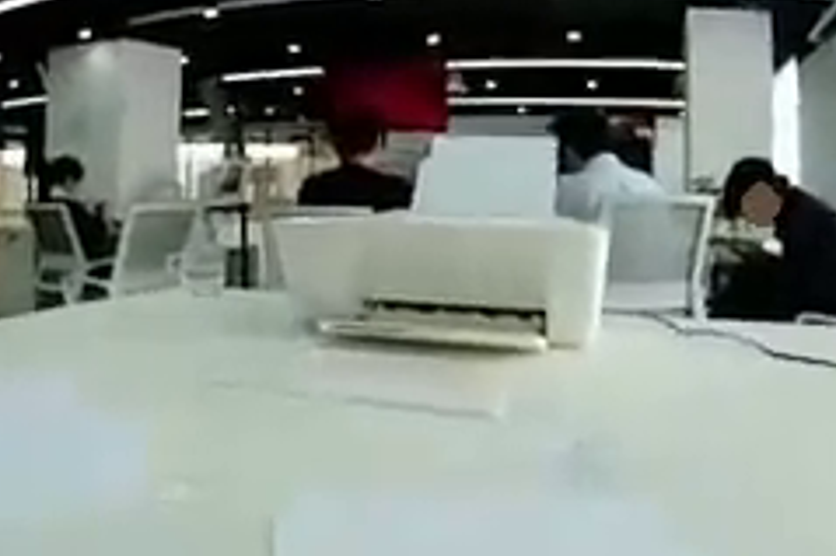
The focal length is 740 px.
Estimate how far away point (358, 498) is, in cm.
41.7
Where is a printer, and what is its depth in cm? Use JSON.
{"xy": [435, 281], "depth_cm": 92.3}
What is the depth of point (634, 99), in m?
5.26
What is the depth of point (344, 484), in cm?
43.9
